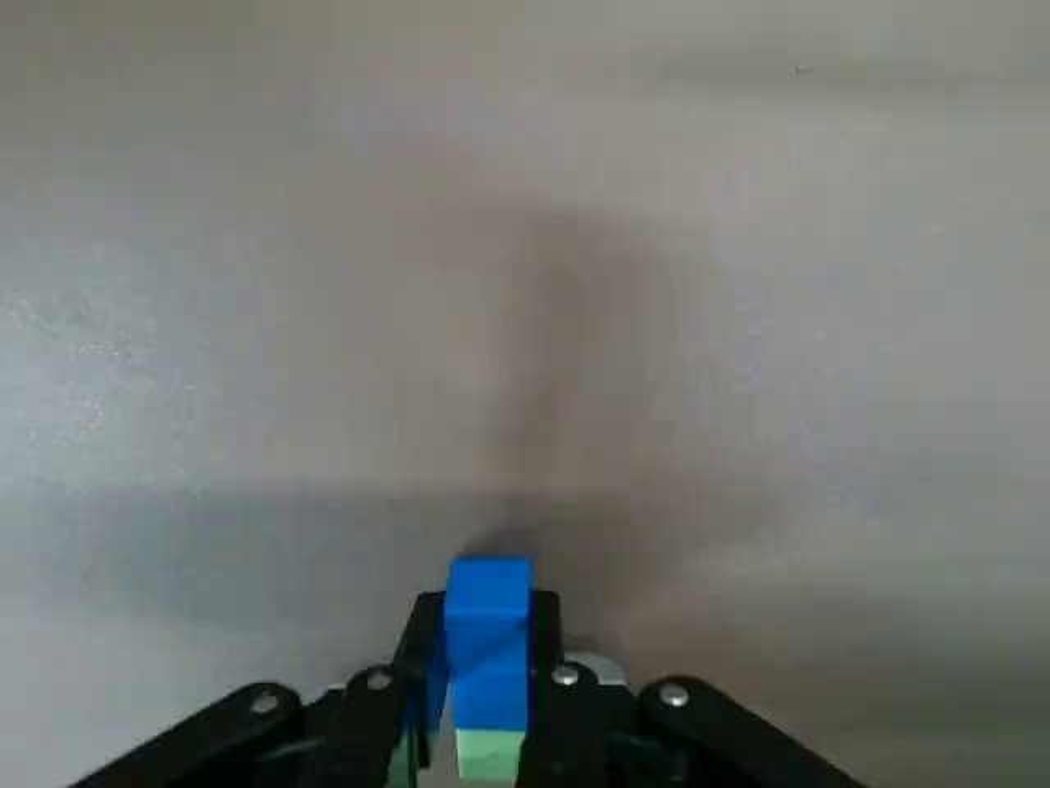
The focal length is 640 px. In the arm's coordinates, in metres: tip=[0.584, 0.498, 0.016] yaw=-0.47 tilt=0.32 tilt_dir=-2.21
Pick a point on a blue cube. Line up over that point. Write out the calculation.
Blue cube: pixel (488, 613)
Going straight down, the gripper lands at: (492, 619)
Gap right in the picture ≈ 0.000 m
Gap up in the picture ≈ 0.015 m
Picture right, in the arm's axes = (cos(yaw), sin(yaw)) = (cos(-0.47), sin(-0.47)) = (0.892, -0.453)
Picture up, in the arm's axes = (-sin(yaw), cos(yaw)) = (0.453, 0.892)
Move = gap right · picture right + gap up · picture up = 0.000 · (0.892, -0.453) + 0.015 · (0.453, 0.892) = (0.007, 0.013) m
New position = tip + move = (0.584, 0.498) + (0.007, 0.013) = (0.591, 0.511) m
Length of the move = √(0.007² + 0.013²) = 0.015 m
Lined up before the move (within 0.02 m)? 0.015 < 0.02, so yes
